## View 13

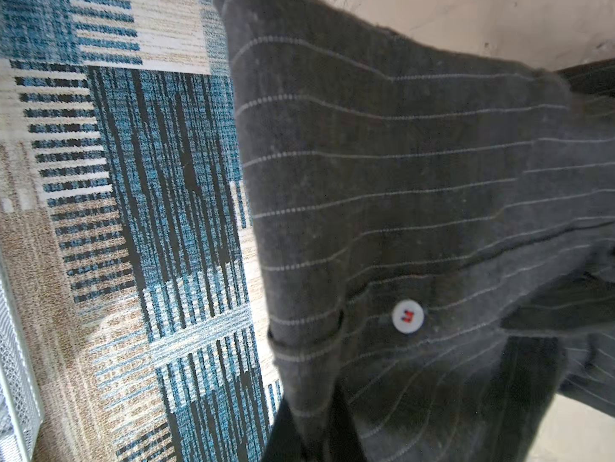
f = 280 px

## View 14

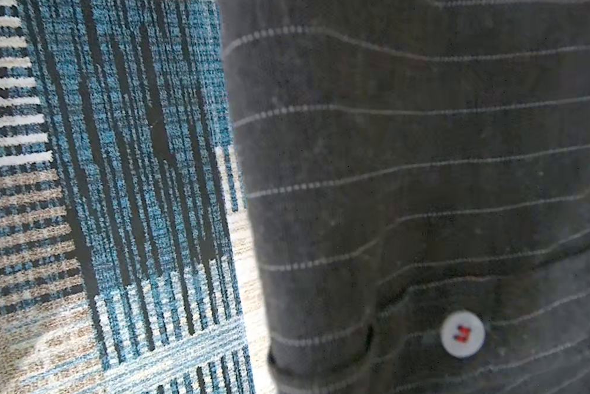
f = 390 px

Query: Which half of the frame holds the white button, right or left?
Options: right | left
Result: right
